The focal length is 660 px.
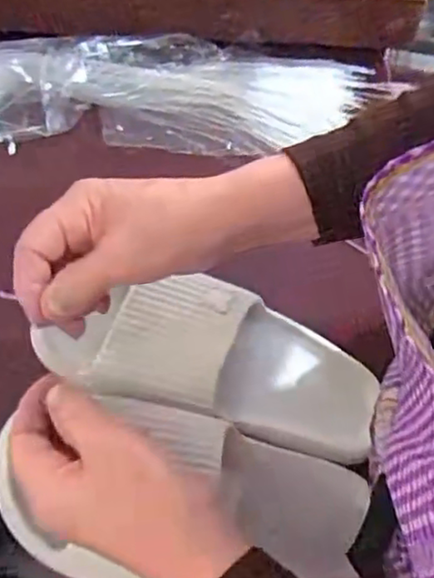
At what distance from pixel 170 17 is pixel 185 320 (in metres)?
0.341

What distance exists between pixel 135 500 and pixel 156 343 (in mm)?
152

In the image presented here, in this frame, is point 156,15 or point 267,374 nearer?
point 267,374

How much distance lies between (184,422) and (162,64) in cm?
38.8

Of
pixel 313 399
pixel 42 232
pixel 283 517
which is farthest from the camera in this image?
pixel 313 399

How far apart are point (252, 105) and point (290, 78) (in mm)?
50

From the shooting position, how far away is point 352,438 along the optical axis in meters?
0.477

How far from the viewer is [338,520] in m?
0.447

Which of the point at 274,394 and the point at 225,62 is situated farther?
the point at 225,62

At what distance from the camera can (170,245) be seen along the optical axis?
34.2 centimetres

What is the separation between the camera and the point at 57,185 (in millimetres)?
602

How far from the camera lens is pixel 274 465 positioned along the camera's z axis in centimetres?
45.2

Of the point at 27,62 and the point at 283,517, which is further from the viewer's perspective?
the point at 27,62

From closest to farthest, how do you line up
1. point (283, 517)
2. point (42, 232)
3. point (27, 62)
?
point (42, 232) → point (283, 517) → point (27, 62)

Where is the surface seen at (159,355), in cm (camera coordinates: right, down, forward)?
(-3.8, 4.3, 43.1)

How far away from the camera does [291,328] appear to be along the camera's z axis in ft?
1.624

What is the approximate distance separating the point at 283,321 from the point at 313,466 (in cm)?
10.7

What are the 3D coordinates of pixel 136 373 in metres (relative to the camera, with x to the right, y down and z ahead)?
(-0.052, 0.054, 0.424)

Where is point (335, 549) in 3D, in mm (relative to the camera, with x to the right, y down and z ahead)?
(79, 173, 437)

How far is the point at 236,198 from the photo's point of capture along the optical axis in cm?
34.8

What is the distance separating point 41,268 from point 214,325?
13.7 centimetres

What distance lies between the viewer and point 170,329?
1.429 feet

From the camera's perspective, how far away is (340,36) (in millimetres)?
645
